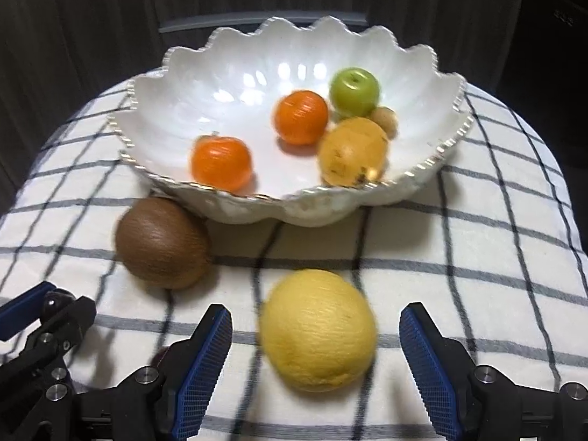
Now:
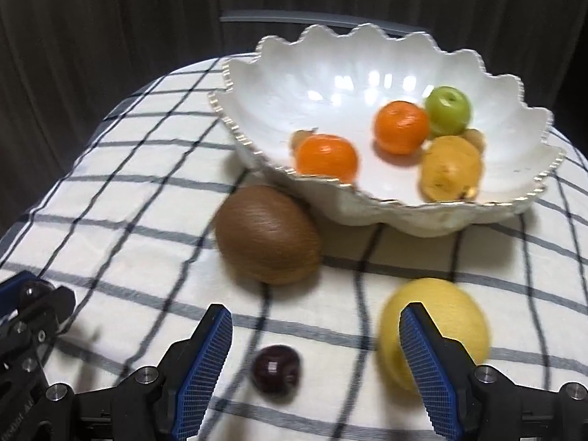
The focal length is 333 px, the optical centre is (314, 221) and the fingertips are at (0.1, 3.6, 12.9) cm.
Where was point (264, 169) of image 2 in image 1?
[152, 180]
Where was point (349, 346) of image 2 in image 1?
[246, 343]
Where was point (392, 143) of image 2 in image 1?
[291, 135]
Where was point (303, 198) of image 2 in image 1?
[188, 204]
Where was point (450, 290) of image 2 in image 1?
[323, 279]
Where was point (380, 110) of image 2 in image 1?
[279, 103]
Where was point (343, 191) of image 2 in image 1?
[207, 193]
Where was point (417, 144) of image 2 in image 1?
[319, 132]
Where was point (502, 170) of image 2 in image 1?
[416, 145]
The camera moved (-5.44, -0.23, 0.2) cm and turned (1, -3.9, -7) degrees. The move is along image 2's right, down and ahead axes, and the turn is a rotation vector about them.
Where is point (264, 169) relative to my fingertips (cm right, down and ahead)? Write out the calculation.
Same point in image 1: (152, 180)
Lens distortion: too large to triangulate
Estimated depth: about 18.8 cm
Right of the camera = (x - centre x) * depth / focal length = (264 - 314) * 18.8 / 333 = -2.8 cm
Down from the camera = (y - centre y) * depth / focal length = (169 - 221) * 18.8 / 333 = -2.9 cm
Offset = (right, down, depth) - fingertips = (-2.8, -2.9, 18.8) - (0.1, 3.6, 12.9) = (-2.9, -6.5, 5.9) cm
If I closed now, would that point be between the fingertips? no
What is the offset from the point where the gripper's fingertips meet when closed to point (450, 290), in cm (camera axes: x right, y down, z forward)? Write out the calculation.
Same point in image 1: (323, 279)
Lens distortion: too large to triangulate
Estimated depth: about 14.6 cm
Right of the camera: about 6.4 cm
Down from the camera: about 3.3 cm
Offset = (right, down, depth) - fingertips = (6.4, 3.3, 14.6) - (0.1, 3.6, 12.9) = (6.3, -0.3, 1.7) cm
If I closed now, would that point be between the fingertips? no
